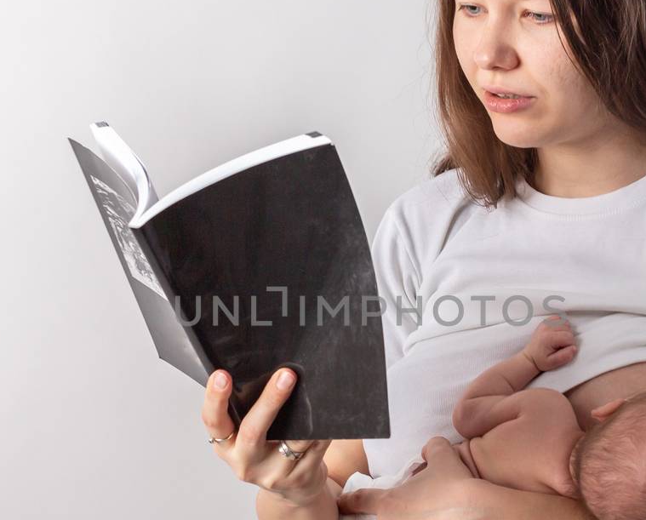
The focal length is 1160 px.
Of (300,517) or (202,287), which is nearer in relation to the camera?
(202,287)

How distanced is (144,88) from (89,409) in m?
0.60

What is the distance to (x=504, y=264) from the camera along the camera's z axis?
4.75 ft

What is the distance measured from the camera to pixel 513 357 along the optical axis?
4.55 ft

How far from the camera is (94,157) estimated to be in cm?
121

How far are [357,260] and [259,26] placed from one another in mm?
1059

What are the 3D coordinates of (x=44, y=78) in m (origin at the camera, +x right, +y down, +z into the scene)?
(-0.48, -0.31, 2.04)

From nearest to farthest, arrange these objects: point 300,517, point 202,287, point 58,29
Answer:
point 202,287 → point 300,517 → point 58,29

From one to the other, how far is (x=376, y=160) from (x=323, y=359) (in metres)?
1.03

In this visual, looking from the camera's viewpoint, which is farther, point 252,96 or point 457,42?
point 252,96

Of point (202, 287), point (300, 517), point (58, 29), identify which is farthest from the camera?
point (58, 29)

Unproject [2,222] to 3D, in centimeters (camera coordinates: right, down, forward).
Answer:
(-57, -7, 208)

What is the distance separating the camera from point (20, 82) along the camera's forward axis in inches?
80.4

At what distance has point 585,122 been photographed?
1.33m

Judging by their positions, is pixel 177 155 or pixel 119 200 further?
pixel 177 155

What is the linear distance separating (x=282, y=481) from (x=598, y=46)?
59 cm

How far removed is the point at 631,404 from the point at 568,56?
1.26 ft

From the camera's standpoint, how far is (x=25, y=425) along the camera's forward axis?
2165 mm

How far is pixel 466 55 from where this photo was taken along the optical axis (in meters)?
1.32

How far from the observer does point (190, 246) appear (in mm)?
1061

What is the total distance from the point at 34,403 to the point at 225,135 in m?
0.61

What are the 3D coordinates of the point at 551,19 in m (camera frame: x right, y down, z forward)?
(0.25, -0.26, 1.26)

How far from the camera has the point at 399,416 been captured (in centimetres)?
147
